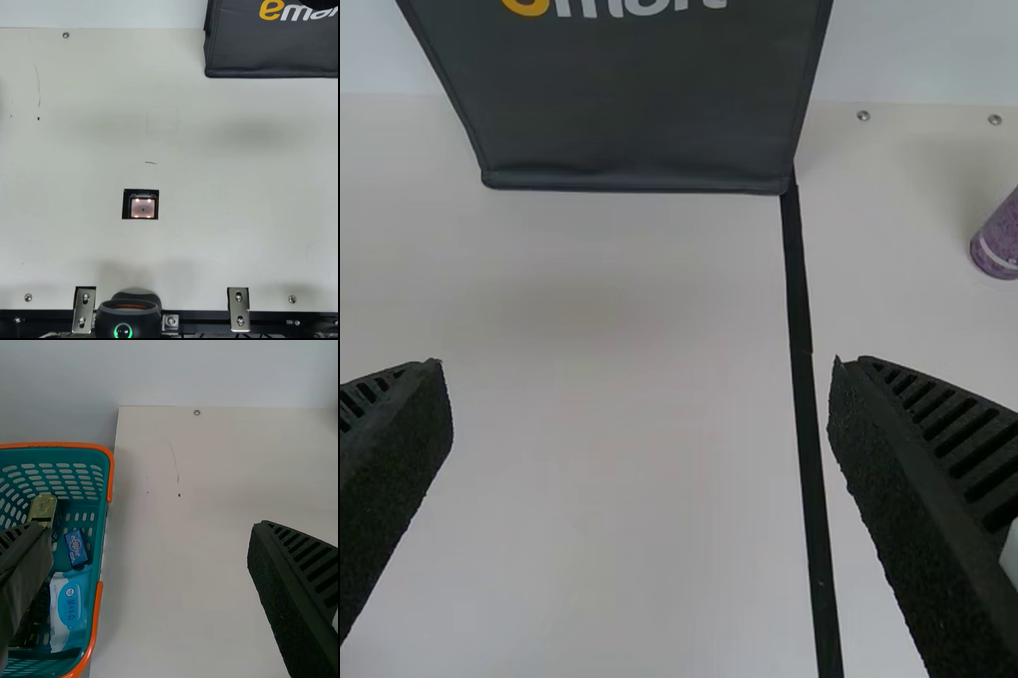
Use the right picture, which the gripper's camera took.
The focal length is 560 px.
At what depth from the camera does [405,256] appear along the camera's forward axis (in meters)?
0.506

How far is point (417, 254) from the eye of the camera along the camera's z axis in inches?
19.97

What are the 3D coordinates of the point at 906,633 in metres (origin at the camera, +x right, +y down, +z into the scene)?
(0.159, 0.206, 0.384)

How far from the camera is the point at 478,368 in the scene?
1.515 ft

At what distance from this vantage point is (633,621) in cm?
38.6

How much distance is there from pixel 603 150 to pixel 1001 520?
481mm

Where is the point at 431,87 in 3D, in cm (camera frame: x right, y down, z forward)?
(-26.2, -26.6, 58.1)

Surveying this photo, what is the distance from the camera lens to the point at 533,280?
497 mm

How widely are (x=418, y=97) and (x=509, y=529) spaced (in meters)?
0.461

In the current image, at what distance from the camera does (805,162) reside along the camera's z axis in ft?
1.822

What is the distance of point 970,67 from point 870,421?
0.597 meters

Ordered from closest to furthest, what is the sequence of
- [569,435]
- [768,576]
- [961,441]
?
[961,441] → [768,576] → [569,435]

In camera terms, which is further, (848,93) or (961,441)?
(848,93)

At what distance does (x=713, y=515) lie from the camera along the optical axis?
16.37 inches

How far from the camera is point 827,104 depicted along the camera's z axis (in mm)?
589

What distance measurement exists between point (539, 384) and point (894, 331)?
0.305 meters

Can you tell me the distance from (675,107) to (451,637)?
0.431m

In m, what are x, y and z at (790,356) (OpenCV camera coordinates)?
(0.094, 0.015, 0.469)

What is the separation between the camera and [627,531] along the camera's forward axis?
0.410m

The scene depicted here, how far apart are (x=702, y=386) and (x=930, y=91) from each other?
0.405 metres

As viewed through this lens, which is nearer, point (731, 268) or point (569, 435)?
point (569, 435)

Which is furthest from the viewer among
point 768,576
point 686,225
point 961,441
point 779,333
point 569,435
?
point 686,225

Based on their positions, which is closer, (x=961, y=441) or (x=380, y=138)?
(x=961, y=441)
